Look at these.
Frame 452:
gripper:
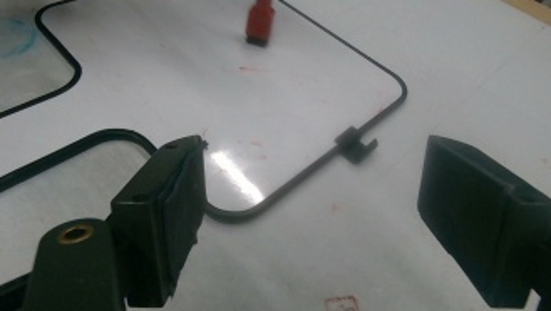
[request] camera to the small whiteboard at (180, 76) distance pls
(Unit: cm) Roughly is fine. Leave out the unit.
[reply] 22
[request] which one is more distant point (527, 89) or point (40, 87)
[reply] point (527, 89)
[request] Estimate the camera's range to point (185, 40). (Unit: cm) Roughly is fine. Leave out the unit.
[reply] 24
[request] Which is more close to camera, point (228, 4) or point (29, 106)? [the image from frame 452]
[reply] point (29, 106)
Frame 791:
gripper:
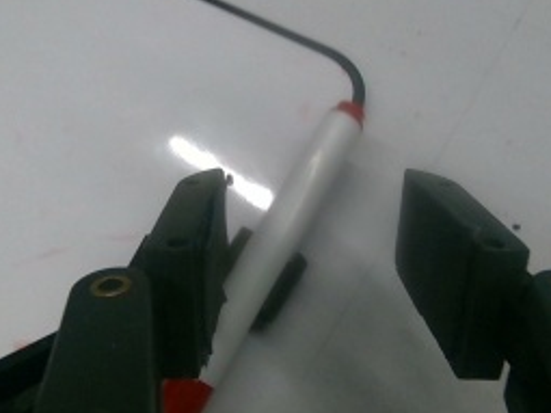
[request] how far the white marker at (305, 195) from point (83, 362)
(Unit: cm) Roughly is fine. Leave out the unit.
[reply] 8
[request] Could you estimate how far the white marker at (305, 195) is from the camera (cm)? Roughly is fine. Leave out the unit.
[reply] 12
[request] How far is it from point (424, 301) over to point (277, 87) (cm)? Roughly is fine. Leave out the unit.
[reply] 8
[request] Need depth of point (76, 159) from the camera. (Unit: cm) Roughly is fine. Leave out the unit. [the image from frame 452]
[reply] 18
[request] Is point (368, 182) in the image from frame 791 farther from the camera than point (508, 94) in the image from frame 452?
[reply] no
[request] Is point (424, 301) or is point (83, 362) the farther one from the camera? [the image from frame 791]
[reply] point (424, 301)
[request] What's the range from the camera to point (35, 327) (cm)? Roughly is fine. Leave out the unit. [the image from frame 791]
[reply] 11
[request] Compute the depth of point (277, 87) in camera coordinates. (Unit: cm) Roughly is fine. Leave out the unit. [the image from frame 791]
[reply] 14
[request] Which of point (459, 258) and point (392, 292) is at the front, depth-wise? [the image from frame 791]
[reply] point (459, 258)
